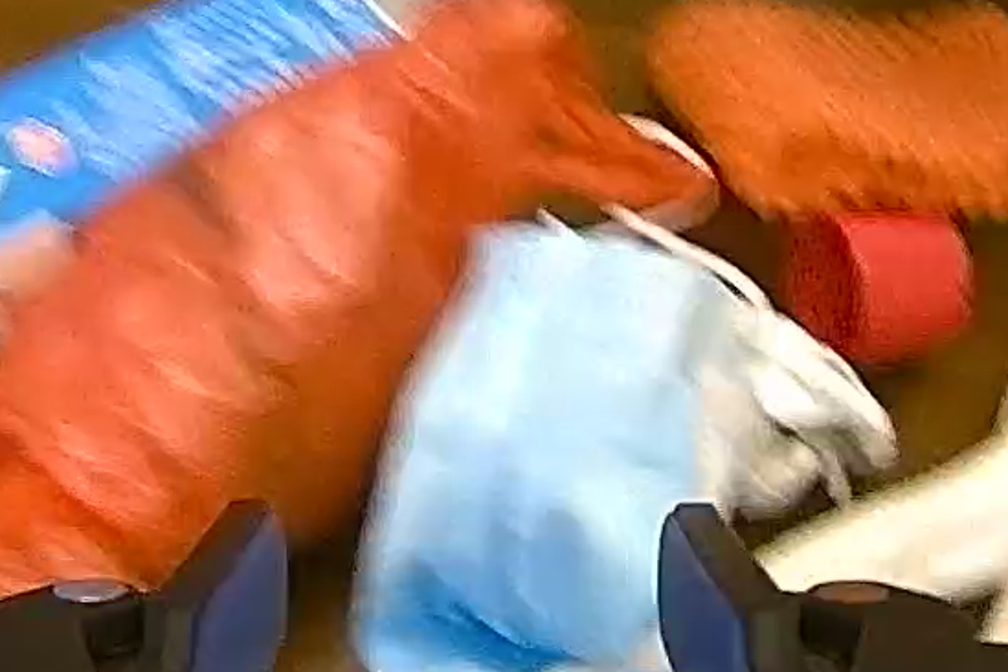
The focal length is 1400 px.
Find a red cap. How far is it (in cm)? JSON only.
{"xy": [876, 280], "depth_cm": 26.9}
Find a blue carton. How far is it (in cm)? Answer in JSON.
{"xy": [160, 81], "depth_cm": 26.4}
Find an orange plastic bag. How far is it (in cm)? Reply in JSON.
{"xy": [215, 318], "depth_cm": 21.7}
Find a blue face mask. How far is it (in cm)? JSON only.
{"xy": [548, 448], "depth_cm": 22.0}
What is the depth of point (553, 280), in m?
0.243
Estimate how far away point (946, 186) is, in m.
0.274
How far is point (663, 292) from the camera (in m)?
0.243
